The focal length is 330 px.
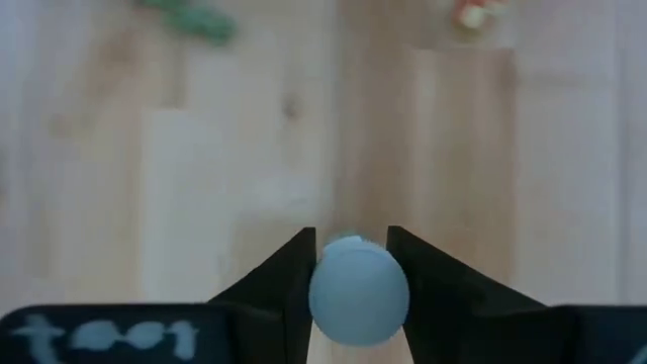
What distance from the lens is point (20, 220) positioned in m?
0.167

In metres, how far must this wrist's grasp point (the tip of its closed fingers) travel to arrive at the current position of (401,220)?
0.044

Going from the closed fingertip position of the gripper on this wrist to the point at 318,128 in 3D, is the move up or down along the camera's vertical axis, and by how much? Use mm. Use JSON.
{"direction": "up", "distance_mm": 45}

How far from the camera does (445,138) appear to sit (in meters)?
0.146

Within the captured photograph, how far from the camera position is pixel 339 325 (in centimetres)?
7.7

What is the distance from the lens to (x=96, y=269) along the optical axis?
6.34 inches

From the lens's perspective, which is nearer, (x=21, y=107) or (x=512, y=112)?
(x=512, y=112)

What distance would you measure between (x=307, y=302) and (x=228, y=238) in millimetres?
84

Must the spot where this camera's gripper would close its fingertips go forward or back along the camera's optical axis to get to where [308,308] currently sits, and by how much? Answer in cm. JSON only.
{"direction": "back", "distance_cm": 2.3}

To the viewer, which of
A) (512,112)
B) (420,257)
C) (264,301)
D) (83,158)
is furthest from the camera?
(83,158)

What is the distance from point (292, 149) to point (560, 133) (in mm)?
118

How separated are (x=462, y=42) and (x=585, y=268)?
0.364 feet

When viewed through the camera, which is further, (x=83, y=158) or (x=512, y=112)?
(x=83, y=158)

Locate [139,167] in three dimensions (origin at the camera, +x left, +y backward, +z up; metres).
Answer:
(0.093, -0.161, 0.009)

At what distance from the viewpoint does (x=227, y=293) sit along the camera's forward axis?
0.064 m

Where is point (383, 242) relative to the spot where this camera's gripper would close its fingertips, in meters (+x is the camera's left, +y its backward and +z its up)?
(-0.016, -0.037, -0.006)

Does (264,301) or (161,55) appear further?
(161,55)

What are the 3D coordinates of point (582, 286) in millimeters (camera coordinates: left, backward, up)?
(-109, -137, -43)

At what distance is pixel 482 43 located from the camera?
14.6cm

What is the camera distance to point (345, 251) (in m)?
0.079

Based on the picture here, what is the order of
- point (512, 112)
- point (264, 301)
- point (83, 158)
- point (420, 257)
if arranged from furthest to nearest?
point (83, 158)
point (512, 112)
point (420, 257)
point (264, 301)

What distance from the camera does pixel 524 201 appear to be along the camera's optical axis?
141mm

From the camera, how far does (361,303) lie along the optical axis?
77mm

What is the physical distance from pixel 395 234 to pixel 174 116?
0.406 feet

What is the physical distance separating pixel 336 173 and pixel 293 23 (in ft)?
0.246

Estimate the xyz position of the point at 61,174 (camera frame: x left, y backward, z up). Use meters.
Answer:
(0.136, -0.166, 0.006)
